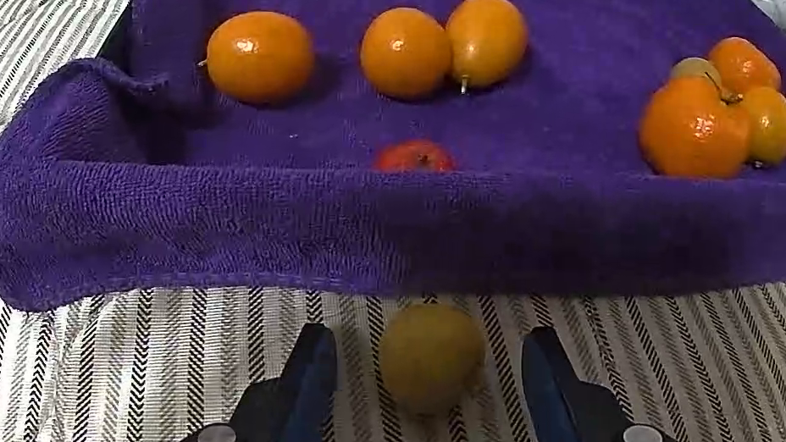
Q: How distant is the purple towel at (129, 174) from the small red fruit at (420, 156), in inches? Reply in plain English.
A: The estimated distance from the purple towel at (129, 174) to the small red fruit at (420, 156) is 3 inches.
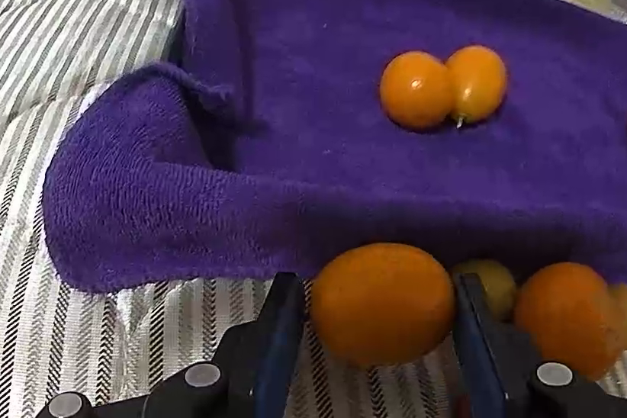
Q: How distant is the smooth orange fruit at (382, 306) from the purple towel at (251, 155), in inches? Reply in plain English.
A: The estimated distance from the smooth orange fruit at (382, 306) to the purple towel at (251, 155) is 3 inches.
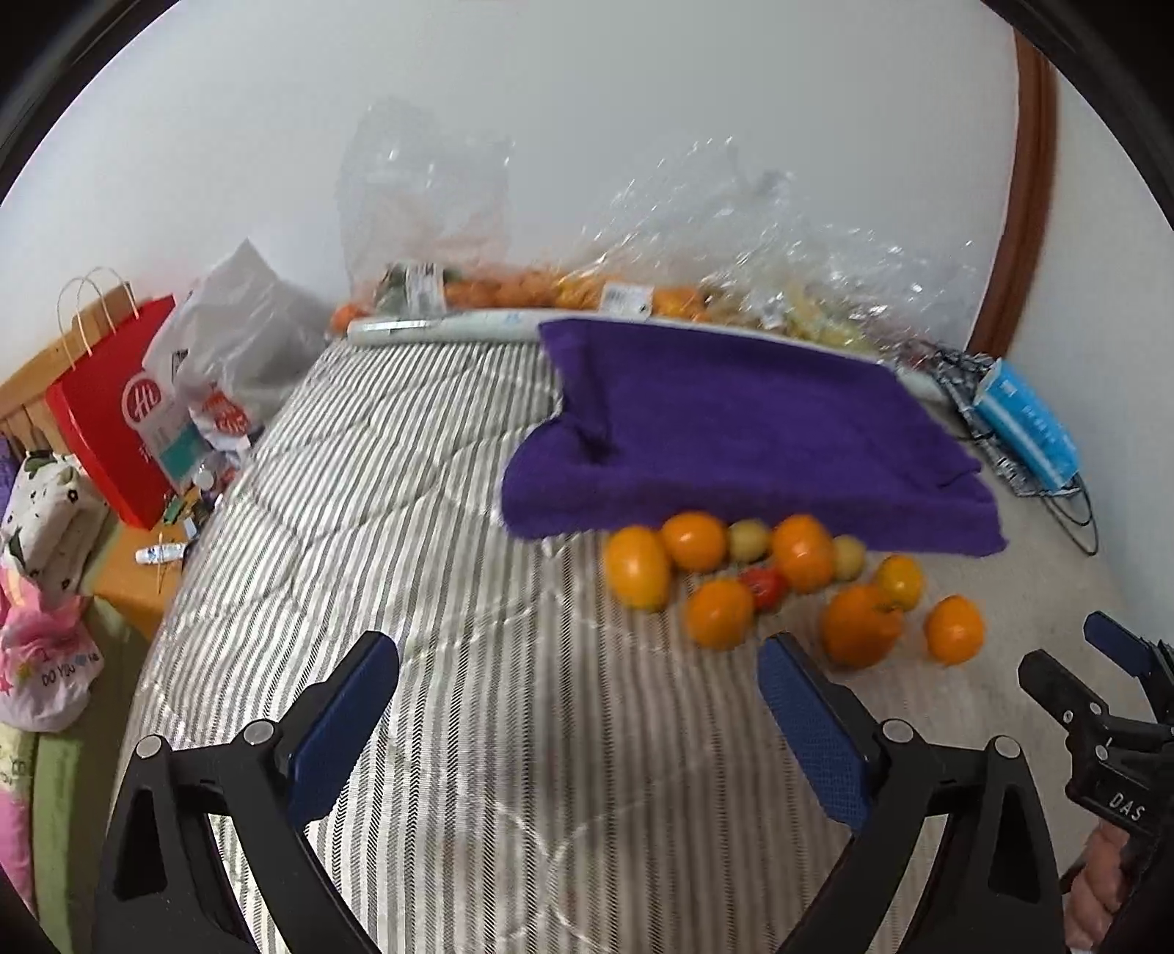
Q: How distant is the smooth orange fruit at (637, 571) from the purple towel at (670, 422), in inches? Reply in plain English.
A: The estimated distance from the smooth orange fruit at (637, 571) to the purple towel at (670, 422) is 6 inches.
